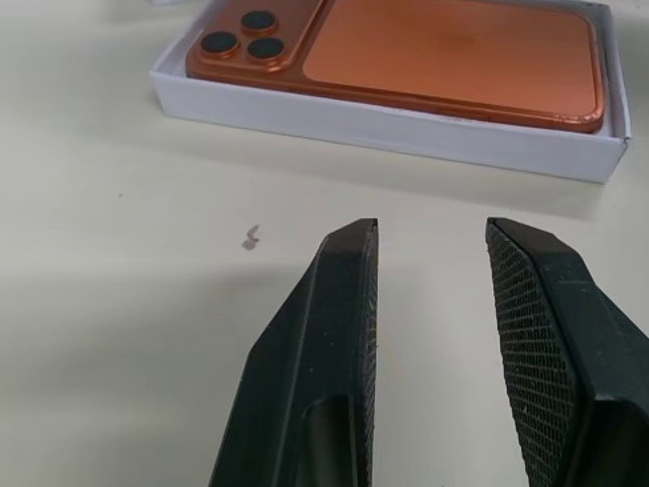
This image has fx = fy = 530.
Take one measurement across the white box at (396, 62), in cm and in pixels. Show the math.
Physical size ≈ 17.2 cm
Opposite edges: (186, 30), (625, 97)
Size in the image = √((625 − 186)² + (97 − 30)²) = 444 px
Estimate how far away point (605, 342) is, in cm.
6.3
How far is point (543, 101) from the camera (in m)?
0.18
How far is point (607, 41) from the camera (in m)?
0.22
